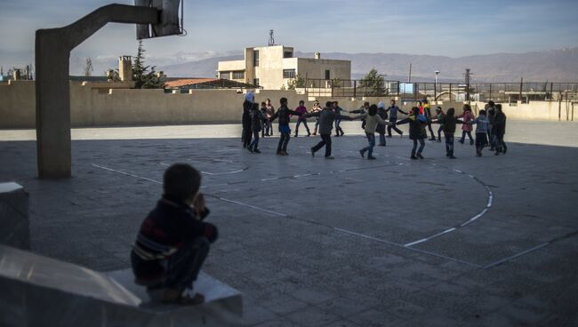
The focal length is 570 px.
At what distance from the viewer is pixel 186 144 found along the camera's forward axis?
66.7 ft

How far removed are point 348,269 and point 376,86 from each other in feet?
161

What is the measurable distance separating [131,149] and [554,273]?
14.8m

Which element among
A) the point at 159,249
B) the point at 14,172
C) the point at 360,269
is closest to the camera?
the point at 159,249

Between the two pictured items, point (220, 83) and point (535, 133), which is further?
point (220, 83)

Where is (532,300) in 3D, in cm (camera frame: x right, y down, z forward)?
(225, 127, 531)

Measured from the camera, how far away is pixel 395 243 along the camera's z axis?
7.29 m

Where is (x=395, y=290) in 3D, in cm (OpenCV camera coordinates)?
(103, 123, 558)

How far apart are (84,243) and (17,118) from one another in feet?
79.6

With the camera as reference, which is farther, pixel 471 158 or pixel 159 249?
pixel 471 158

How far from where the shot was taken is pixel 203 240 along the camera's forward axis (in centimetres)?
349

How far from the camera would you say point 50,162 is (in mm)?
12180

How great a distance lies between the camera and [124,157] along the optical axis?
16.3 metres

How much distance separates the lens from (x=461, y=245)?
720 centimetres

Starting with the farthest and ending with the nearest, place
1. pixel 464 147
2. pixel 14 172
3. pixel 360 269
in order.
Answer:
pixel 464 147 > pixel 14 172 > pixel 360 269

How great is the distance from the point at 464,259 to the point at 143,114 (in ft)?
91.8

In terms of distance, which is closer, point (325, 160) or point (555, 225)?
point (555, 225)

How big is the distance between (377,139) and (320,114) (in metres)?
6.40

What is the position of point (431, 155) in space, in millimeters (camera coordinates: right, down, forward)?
(4306, -228, 17328)

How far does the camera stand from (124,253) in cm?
661

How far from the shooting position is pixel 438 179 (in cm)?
1256

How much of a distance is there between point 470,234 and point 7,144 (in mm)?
17049

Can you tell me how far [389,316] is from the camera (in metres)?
4.91
